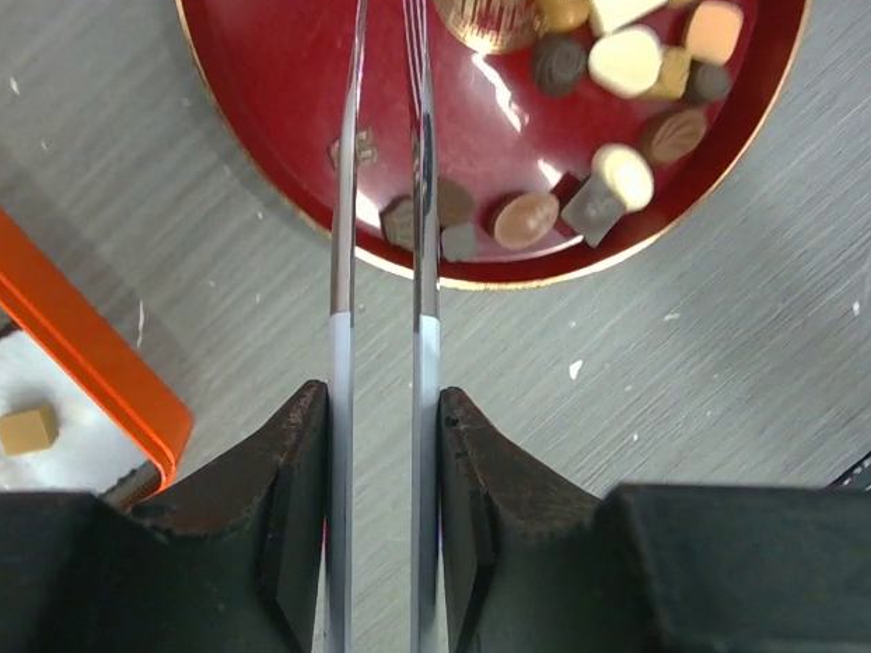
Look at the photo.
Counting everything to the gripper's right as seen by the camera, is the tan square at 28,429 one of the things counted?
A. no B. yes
A.

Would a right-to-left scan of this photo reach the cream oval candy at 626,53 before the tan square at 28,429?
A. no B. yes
B.

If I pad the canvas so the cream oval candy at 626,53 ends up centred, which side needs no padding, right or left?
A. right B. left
B.

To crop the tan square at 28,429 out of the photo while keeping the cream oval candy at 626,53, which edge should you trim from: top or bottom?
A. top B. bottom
B.

